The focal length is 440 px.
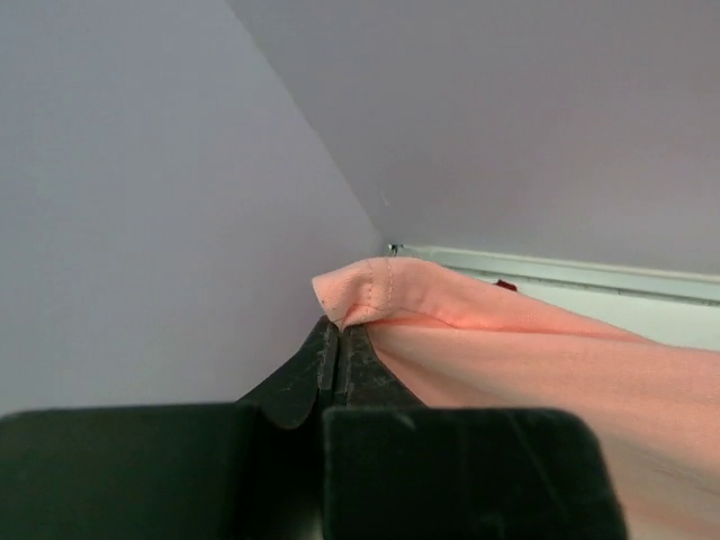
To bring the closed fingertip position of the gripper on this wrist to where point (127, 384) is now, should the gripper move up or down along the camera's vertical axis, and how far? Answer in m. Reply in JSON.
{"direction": "down", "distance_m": 0.067}

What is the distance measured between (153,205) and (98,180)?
0.151ft

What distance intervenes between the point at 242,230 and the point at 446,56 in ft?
0.79

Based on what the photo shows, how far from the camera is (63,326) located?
0.958 feet

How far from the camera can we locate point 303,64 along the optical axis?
0.42m

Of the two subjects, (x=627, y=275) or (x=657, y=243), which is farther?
(x=627, y=275)

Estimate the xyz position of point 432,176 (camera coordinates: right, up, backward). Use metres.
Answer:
(0.082, 0.118, -0.518)

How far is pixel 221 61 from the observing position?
38.2 cm

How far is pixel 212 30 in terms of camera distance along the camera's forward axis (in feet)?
1.22

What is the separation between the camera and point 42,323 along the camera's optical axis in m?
0.28

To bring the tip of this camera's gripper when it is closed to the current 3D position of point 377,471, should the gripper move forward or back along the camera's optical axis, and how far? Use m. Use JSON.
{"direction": "back", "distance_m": 0.118}

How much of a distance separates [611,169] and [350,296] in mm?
377

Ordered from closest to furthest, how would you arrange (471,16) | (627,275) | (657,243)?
(471,16) < (657,243) < (627,275)

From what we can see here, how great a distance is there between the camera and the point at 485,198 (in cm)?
52.3

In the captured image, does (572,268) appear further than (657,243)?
Yes

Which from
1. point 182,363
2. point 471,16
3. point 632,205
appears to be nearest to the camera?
point 471,16

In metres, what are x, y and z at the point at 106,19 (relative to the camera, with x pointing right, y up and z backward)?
(-0.173, 0.173, -0.294)

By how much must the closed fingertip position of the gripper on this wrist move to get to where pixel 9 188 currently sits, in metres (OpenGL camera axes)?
(-0.203, 0.068, -0.107)

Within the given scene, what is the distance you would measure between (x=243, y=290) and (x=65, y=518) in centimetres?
42.1

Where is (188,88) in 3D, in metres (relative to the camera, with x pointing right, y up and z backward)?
(-0.143, 0.153, -0.356)

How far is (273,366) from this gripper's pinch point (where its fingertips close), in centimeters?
36.4

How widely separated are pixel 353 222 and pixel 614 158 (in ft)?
1.08

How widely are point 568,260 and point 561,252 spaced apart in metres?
0.02

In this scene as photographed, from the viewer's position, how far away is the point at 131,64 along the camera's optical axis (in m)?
0.31

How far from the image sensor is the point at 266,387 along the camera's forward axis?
0.290 ft

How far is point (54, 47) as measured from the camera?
269 mm
